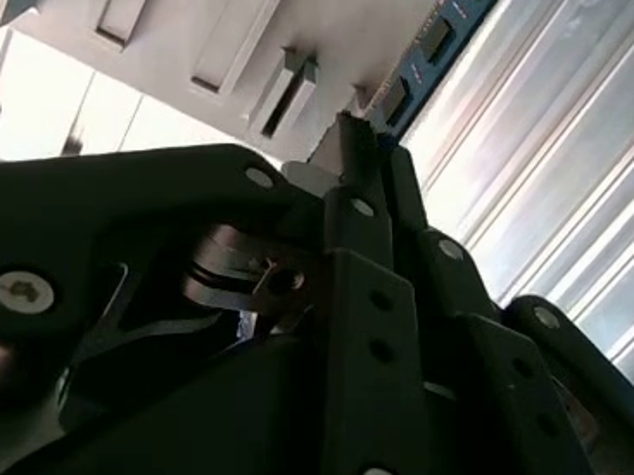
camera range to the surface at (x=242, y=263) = 4.5 inches
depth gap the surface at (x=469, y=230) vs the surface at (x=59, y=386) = 10.7 inches
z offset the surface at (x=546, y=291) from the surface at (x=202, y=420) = 11.8 inches
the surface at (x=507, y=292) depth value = 14.7 inches
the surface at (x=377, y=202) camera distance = 5.2 inches
